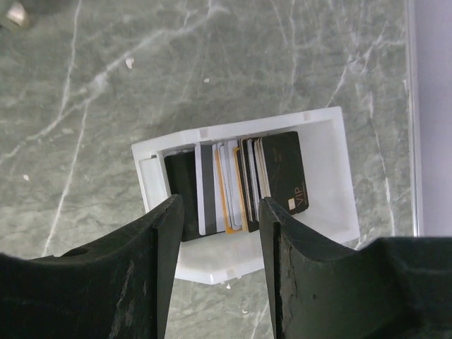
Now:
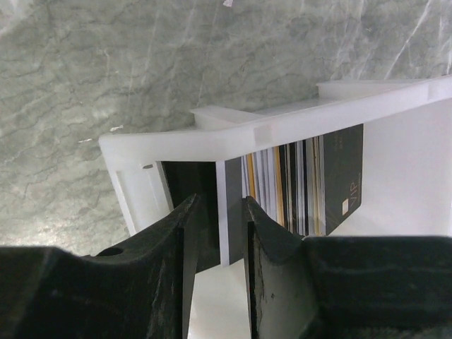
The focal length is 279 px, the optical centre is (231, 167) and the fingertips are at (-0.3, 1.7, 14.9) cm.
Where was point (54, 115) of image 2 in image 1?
[110, 138]
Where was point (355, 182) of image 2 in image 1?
[299, 188]
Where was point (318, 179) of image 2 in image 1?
[264, 180]
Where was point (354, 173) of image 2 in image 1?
[297, 181]
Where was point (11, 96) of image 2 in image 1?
[91, 128]
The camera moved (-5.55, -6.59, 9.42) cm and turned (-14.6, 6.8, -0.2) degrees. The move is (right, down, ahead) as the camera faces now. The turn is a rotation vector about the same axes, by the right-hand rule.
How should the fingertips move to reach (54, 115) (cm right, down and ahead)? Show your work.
Same point in image 1: (110, 138)
Lens distortion: small
With the camera's turn undone = (110, 138) rotated by (14.6, -6.8, 0.2) degrees = (59, 57)
Disparity in y = 57 - 115 = -58 px
Pixels from centre = 57 - 167 = -110 px
Depth = (focal length · move down - pixels from centre · move ahead) / disparity = (279 · (-6.59) - (-110) · 9.42) / (-58) = (-1838.61 - (-1036.2)) / (-58) = -802.41 / (-58) = 13.8 cm
Right of the camera = (x - centre x) · depth / focal length = (54 - 231) · 13.8 / 279 = -8.8 cm
Down from the camera = (y - centre y) · depth / focal length = (115 - 167) · 13.8 / 279 = -2.6 cm
From the fingertips = (right, down, depth) - fingertips = (-8.8, -2.6, 13.8) - (-0.3, 1.7, 14.9) = (-8.5, -4.3, -1.1) cm
Between the fingers? no
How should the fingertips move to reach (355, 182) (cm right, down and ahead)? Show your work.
Same point in image 1: (299, 188)
Lens distortion: small
With the camera's turn undone = (299, 188) rotated by (14.6, -6.8, 0.2) degrees = (265, 117)
Disparity in x = 265 - 355 = -90 px
Pixels from centre = 265 - 231 = 34 px
Depth = (focal length · move right - pixels from centre · move ahead) / disparity = (279 · (-5.55) - 34 · 9.42) / (-90) = (-1548.45 - 320.28) / (-90) = -1868.73 / (-90) = 20.8 cm
Right of the camera = (x - centre x) · depth / focal length = (355 - 231) · 20.8 / 279 = 9.2 cm
Down from the camera = (y - centre y) · depth / focal length = (182 - 167) · 20.8 / 279 = 1.1 cm
From the fingertips = (right, down, depth) - fingertips = (9.2, 1.1, 20.8) - (-0.3, 1.7, 14.9) = (9.5, -0.6, 5.9) cm
Between the fingers? no
